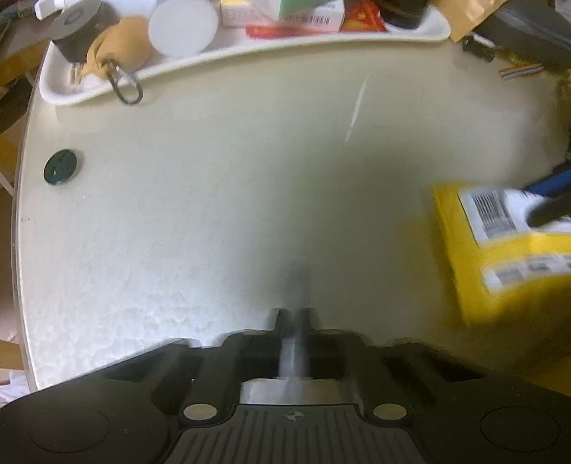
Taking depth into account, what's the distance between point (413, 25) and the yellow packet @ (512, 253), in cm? Around 27 centimetres
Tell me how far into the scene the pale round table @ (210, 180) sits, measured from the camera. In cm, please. Around 20 centimetres
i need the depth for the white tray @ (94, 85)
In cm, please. Around 22 centimetres
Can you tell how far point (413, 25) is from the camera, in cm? Around 28 centimetres
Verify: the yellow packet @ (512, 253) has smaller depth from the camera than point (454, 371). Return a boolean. False
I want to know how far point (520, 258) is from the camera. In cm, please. Around 15 centimetres
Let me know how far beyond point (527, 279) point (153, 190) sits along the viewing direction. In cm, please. Around 5 centimetres
